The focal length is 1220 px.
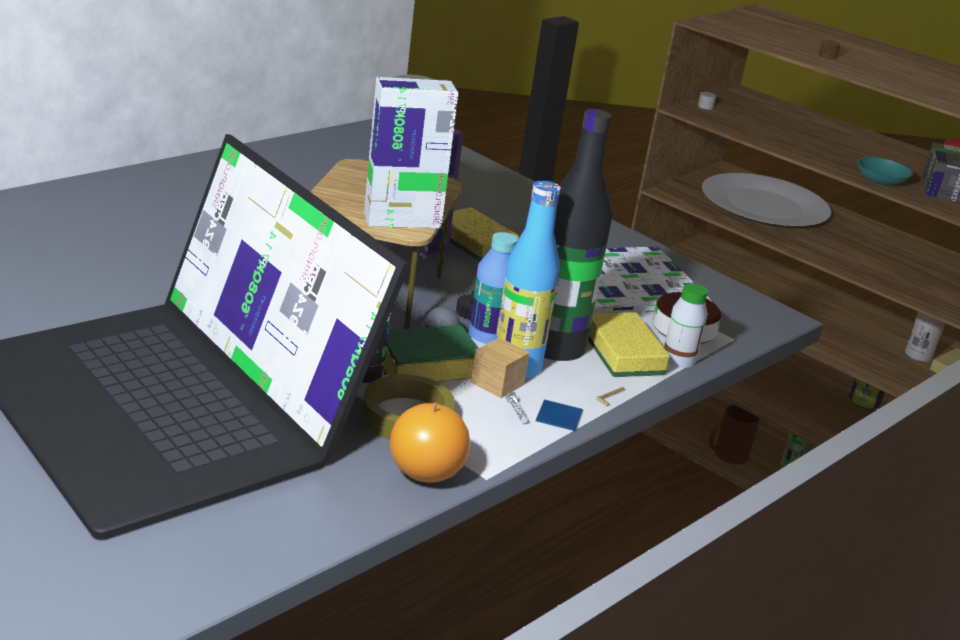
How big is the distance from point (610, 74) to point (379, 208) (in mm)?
3385

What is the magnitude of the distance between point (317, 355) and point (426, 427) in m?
0.142

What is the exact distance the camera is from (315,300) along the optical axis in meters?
1.255

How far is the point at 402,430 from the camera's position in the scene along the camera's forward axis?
1.200 m

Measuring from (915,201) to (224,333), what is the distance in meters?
1.335

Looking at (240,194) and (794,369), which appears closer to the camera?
(240,194)

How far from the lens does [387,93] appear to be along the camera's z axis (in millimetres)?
1347

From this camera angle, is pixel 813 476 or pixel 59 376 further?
pixel 59 376

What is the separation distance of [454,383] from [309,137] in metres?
0.763

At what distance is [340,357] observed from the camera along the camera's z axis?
1.218m

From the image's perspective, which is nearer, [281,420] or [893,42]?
[281,420]

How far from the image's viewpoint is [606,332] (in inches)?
58.92

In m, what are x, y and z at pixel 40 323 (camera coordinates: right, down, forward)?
(-0.504, 0.004, 1.400)

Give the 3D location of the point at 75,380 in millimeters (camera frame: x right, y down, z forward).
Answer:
(-426, 64, 1287)

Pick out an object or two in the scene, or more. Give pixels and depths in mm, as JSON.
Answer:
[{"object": "block", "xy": [499, 367], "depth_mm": 1372}, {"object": "bolt", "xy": [516, 406], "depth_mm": 1358}]

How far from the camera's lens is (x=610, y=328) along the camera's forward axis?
1.507 meters

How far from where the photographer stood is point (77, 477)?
1.147m

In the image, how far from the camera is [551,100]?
339.4cm
